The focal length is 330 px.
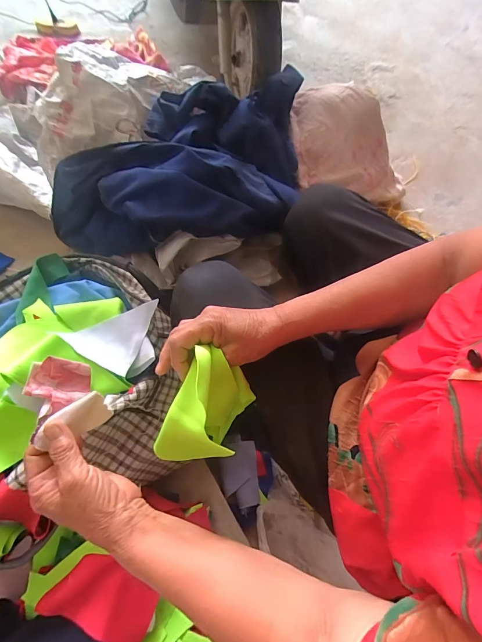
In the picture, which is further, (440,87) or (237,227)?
(440,87)

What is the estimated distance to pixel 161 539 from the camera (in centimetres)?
28.6

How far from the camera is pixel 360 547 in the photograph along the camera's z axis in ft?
1.04

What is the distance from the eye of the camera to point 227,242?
717 millimetres

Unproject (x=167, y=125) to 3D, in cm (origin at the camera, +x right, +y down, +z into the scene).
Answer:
(-16.4, -43.7, 74.0)

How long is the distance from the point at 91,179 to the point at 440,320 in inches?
27.26

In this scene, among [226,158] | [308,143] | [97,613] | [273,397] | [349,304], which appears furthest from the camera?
[308,143]

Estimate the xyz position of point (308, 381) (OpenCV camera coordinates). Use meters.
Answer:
(0.079, 0.071, 0.391)

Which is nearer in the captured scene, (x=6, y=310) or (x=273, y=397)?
(x=273, y=397)

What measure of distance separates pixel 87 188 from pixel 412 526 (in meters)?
0.76

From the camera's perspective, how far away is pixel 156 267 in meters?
0.79

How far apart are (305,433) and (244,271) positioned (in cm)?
54.0

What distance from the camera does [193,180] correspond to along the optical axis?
62.2cm

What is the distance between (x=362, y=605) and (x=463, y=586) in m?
0.14

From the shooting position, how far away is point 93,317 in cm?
52.9

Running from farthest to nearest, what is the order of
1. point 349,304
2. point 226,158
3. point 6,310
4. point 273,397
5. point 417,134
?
point 417,134, point 226,158, point 6,310, point 273,397, point 349,304

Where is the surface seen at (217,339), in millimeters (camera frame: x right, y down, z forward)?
(-23, 18, 325)

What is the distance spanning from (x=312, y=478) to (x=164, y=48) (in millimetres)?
1574

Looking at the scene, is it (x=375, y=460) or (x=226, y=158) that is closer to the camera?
(x=375, y=460)

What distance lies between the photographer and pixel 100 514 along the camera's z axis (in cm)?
27.8

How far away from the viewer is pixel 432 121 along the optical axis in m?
1.14

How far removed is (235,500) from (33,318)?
511 millimetres

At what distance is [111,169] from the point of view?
674 mm
